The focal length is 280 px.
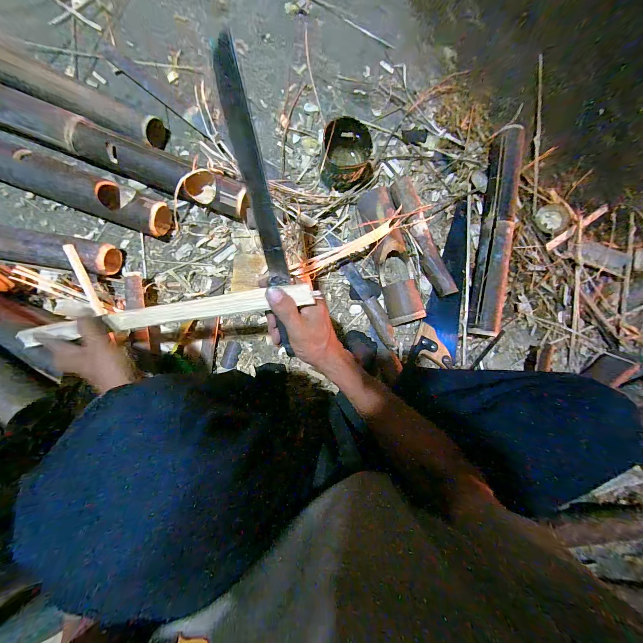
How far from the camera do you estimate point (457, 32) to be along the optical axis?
2.163 feet

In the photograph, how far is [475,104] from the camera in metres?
0.679

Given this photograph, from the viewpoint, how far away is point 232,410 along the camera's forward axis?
60.4 cm

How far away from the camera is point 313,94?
2.083ft

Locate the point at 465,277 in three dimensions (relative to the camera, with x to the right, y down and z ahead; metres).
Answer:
(0.352, -0.107, 0.671)

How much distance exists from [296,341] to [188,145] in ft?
1.880

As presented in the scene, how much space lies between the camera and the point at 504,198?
0.619 m

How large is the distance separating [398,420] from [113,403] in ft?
1.741

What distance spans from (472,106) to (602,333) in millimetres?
661

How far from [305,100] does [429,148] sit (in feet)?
1.021

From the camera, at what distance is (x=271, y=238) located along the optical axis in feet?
1.013

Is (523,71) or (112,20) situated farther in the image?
(523,71)

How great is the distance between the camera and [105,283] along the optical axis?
0.594 metres

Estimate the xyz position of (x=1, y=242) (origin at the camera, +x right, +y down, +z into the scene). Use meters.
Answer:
(-0.597, -0.148, 0.514)

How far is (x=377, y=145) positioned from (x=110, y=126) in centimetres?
56.2

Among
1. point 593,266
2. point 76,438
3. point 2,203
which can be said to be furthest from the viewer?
point 593,266

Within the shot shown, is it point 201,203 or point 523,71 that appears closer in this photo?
point 201,203

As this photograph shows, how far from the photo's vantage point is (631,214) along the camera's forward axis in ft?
2.245

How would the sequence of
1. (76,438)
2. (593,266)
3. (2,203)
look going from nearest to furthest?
(76,438) → (2,203) → (593,266)

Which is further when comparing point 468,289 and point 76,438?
point 468,289

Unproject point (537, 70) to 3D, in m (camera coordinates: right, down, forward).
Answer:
(0.532, -0.617, 0.676)

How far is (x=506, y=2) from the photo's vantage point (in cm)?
64.7

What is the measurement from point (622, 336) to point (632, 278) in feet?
0.503
